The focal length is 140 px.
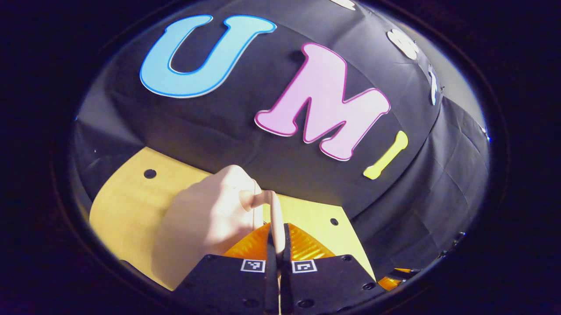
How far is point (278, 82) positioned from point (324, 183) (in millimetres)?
465

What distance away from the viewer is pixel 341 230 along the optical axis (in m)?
0.58

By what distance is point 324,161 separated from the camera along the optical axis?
1.519ft

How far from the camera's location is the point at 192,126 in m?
0.34

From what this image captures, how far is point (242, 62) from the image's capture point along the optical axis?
0.23 meters

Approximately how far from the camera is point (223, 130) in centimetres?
35.5

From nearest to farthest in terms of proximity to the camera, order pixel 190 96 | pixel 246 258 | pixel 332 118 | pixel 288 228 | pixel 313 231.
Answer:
pixel 246 258 < pixel 288 228 < pixel 190 96 < pixel 332 118 < pixel 313 231

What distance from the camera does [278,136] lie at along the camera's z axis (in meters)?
0.38

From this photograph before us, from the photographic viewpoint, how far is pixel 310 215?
60.8cm

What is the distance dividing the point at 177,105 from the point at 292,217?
2.046ft

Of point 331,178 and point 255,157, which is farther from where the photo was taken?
point 331,178

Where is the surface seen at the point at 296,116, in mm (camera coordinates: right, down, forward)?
(41, -128, 340)

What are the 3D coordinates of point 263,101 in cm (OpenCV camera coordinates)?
(-4.0, -16.0, 30.6)

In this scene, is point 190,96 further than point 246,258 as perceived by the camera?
Yes

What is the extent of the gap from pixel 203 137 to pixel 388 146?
66.5 cm

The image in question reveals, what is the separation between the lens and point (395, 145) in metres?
0.44

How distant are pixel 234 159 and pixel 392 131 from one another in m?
0.58

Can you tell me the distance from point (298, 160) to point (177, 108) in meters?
0.41

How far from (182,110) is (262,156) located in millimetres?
292

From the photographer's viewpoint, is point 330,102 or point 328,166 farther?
point 328,166

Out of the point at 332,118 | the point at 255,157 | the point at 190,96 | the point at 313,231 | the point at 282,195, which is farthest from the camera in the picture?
the point at 282,195

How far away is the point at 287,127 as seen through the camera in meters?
0.36

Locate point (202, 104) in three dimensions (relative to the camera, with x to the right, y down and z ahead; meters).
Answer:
(-0.197, -0.162, 0.290)
